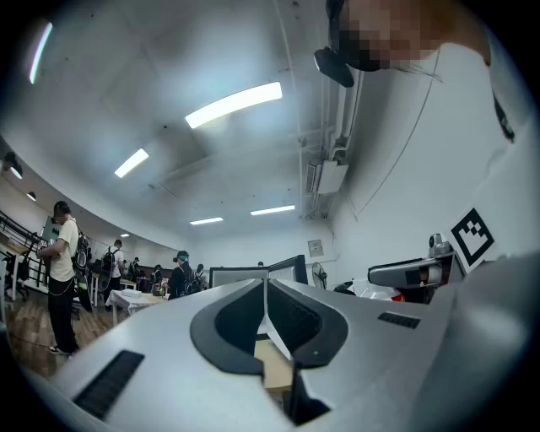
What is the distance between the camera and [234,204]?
426.2 centimetres

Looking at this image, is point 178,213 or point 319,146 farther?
point 178,213

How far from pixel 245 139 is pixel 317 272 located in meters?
3.619

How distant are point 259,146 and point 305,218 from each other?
3184 mm

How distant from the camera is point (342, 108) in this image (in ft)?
3.879

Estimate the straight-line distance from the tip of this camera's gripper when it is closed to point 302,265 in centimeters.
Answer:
40.2

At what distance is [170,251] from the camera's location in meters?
4.547

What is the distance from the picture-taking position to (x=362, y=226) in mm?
2389

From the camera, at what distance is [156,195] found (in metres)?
3.357

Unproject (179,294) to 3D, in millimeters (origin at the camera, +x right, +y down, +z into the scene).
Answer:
(-1326, 1148, 1460)

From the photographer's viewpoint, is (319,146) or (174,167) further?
(174,167)

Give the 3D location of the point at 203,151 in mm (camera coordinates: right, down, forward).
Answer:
(-1467, -1438, 2468)

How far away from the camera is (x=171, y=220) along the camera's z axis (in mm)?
4337

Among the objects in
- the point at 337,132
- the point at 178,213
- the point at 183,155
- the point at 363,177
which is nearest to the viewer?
the point at 337,132

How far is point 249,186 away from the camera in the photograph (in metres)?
3.559

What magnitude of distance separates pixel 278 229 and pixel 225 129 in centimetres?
369.9

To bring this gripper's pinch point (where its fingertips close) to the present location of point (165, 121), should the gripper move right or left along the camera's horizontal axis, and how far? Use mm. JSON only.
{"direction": "left", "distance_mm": 2018}

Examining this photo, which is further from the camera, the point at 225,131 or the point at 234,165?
the point at 234,165

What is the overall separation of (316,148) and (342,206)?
181.9 centimetres

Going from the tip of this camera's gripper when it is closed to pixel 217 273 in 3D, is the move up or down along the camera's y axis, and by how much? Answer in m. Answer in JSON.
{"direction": "down", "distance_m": 0.340}

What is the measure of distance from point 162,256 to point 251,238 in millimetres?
3814

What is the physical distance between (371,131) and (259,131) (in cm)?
200.5

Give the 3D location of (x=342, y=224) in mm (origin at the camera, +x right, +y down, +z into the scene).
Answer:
(2132, 238, 3454)

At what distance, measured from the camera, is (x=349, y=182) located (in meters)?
2.678

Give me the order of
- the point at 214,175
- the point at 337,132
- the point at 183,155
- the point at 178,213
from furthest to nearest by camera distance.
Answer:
the point at 178,213, the point at 214,175, the point at 183,155, the point at 337,132

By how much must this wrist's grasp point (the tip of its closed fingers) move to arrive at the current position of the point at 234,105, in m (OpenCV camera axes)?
(-0.425, -1.346, 1.076)

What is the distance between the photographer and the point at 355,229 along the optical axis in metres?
2.690
